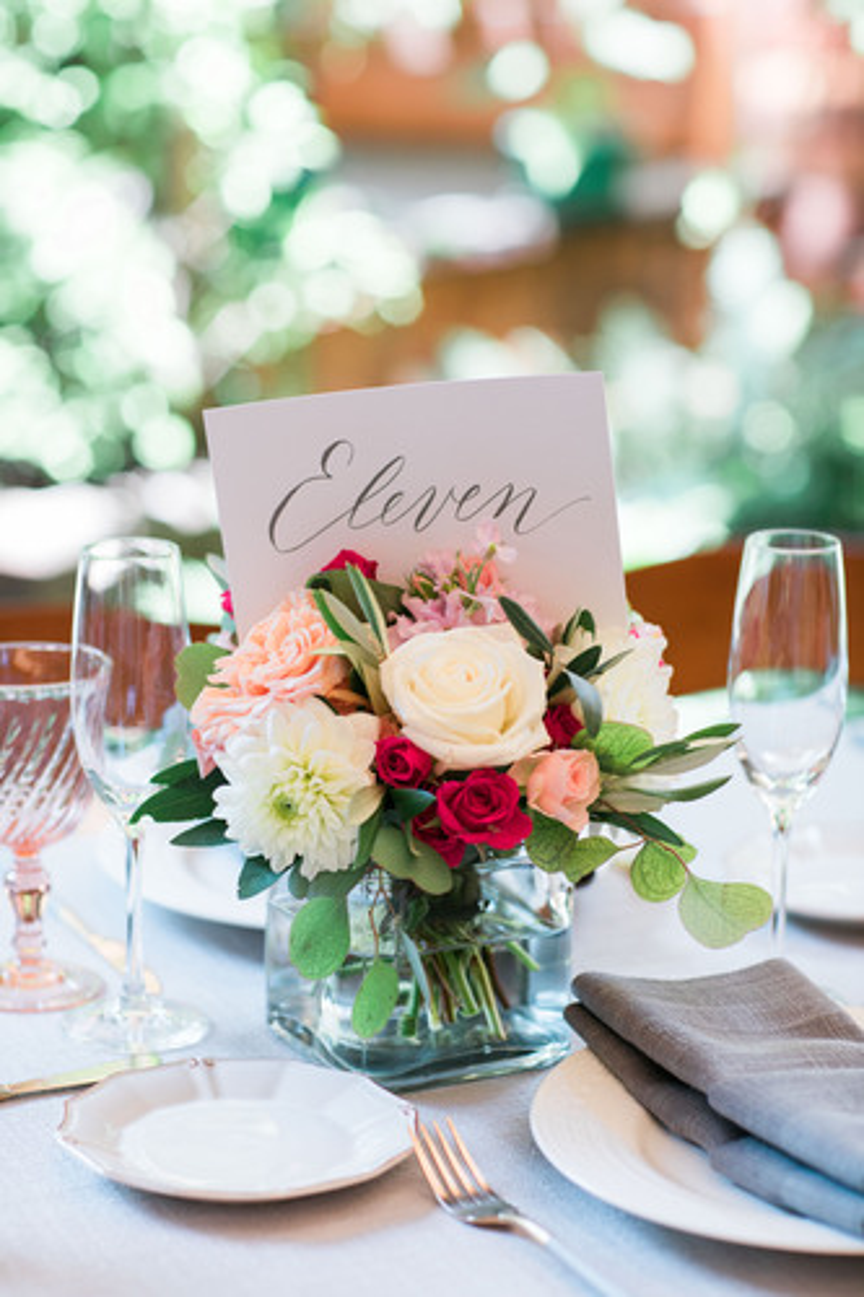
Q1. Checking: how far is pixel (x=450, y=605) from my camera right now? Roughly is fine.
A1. 113 centimeters

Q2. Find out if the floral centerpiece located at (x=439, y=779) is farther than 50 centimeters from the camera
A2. yes

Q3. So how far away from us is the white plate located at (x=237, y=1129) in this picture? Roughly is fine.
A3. 108 centimeters

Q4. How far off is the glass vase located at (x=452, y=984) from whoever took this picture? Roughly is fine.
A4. 116 centimeters

